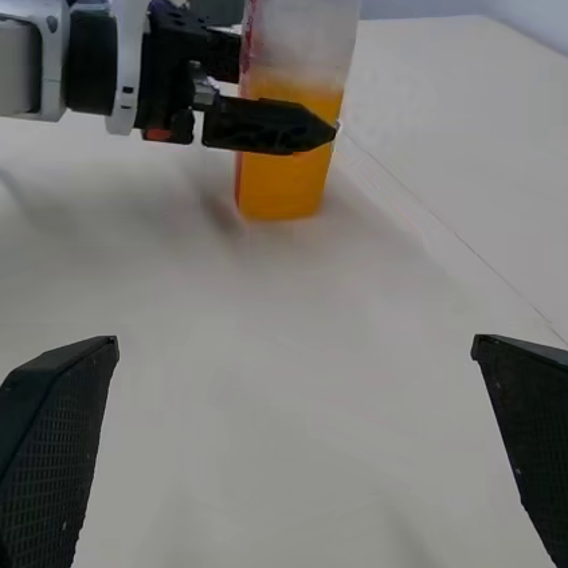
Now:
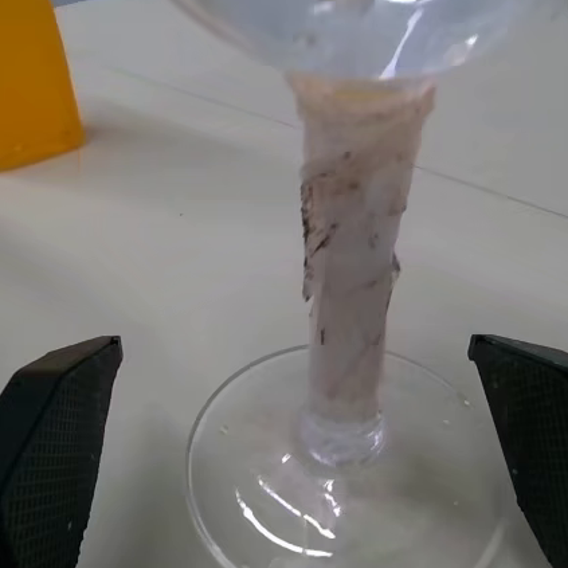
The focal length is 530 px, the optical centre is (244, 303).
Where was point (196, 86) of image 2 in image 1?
[406, 169]
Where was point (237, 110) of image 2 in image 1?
[435, 210]
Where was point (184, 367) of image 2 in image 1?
[374, 434]
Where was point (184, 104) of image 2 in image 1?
[394, 187]
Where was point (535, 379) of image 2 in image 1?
on the gripper
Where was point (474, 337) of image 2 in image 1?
on the gripper
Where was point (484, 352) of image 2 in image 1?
on the gripper
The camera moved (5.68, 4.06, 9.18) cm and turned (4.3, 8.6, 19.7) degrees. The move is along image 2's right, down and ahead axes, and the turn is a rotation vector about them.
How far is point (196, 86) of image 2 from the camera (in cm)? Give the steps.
Match in image 1: (406, 169)
Lens distortion: small
Corrected for the turn = (406, 169) rotated by (-4.3, -8.6, -19.7) degrees = (277, 182)
Disparity in y = 182 - 86 = 96 px
Pixels from centre = 182 - 303 = -121 px
Depth = (focal length * move down - pixels from centre * move ahead) / disparity = (530 * 4.06 - (-121) * 9.18) / 96 = (2151.8 - (-1110.78)) / 96 = 3262.58 / 96 = 34.0 cm
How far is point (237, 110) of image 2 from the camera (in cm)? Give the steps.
Match in image 1: (435, 210)
Lens distortion: small
Corrected for the turn = (435, 210) rotated by (-4.3, -8.6, -19.7) degrees = (315, 210)
Disparity in y = 210 - 110 = 100 px
Pixels from centre = 210 - 303 = -93 px
Depth = (focal length * move down - pixels from centre * move ahead) / disparity = (530 * 4.06 - (-93) * 9.18) / 100 = (2151.8 - (-853.74)) / 100 = 3005.54 / 100 = 30.1 cm
